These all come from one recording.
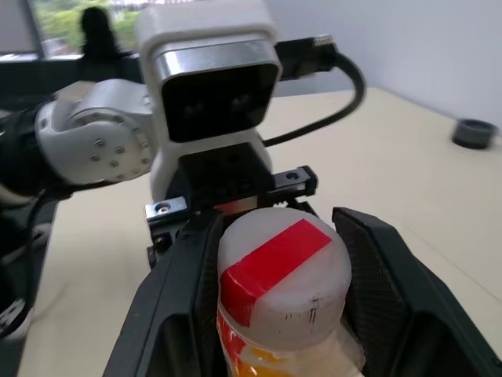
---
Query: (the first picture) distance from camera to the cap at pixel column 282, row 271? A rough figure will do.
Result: 80 millimeters.
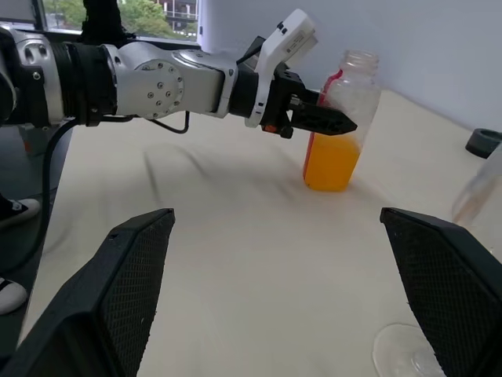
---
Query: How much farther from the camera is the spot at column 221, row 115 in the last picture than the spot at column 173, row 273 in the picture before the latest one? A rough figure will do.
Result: 256 millimeters.
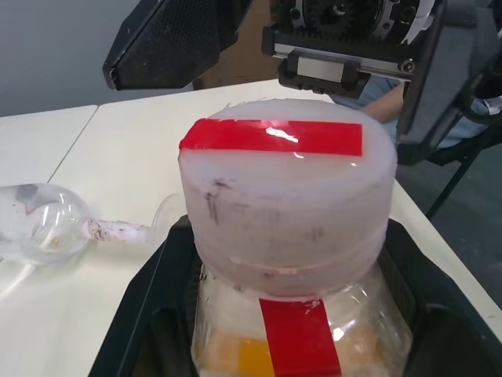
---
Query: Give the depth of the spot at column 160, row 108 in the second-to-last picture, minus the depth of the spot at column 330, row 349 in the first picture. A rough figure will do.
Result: 203 millimeters.
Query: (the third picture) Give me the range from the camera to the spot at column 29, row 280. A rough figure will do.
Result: 245 millimeters.
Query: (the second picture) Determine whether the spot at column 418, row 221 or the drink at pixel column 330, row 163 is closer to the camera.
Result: The spot at column 418, row 221.
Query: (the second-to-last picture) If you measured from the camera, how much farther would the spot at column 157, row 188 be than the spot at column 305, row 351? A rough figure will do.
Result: 138 millimeters.
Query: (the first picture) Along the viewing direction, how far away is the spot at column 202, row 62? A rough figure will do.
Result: 91 millimeters.
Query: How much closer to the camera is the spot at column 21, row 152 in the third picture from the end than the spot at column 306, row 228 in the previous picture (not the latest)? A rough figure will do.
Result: 119 millimeters.
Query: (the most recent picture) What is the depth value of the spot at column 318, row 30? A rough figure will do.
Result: 118 millimeters.
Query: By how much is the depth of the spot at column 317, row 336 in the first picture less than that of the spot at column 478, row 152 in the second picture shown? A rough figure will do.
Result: 447 millimeters.
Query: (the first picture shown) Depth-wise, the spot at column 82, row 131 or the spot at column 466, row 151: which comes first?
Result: The spot at column 82, row 131.
